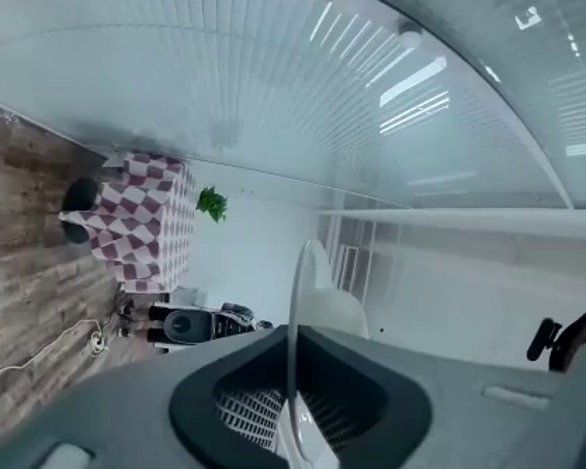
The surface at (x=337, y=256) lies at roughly 12 ft from the camera.
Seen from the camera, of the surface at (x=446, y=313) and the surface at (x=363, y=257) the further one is the surface at (x=363, y=257).
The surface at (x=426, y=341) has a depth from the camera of 8 ft.
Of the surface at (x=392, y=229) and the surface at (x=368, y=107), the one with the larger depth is the surface at (x=392, y=229).
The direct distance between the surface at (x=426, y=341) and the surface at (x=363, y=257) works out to 6 ft.
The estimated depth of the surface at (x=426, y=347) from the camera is 8 ft.
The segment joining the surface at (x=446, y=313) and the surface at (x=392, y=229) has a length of 5 ft.
